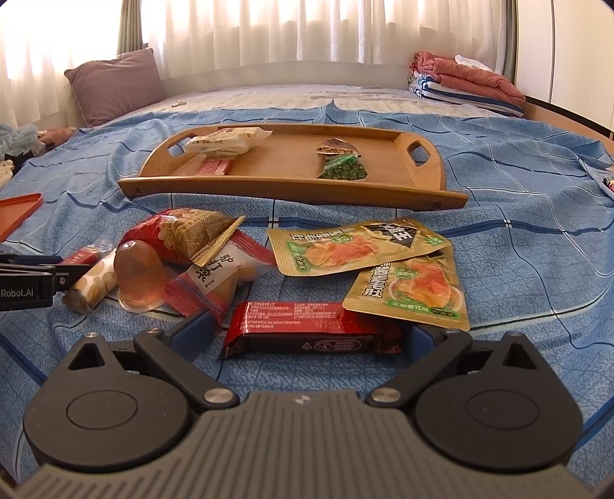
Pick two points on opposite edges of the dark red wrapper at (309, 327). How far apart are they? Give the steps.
Actual size ≈ 2.6 cm
Endpoints: (309, 302), (311, 353)
Apparent size = √((311 − 309)² + (353 − 302)²) = 51 px
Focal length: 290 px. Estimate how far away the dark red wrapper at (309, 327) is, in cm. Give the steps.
Depth = focal length × actual size ÷ apparent size = 290 × 2.6 ÷ 51 = 14.8 cm
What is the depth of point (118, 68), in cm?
107.6
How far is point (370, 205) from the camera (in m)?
0.255
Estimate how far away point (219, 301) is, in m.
0.156
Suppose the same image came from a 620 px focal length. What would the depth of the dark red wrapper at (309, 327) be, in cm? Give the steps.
Depth = focal length × actual size ÷ apparent size = 620 × 2.6 ÷ 51 = 31.6 cm
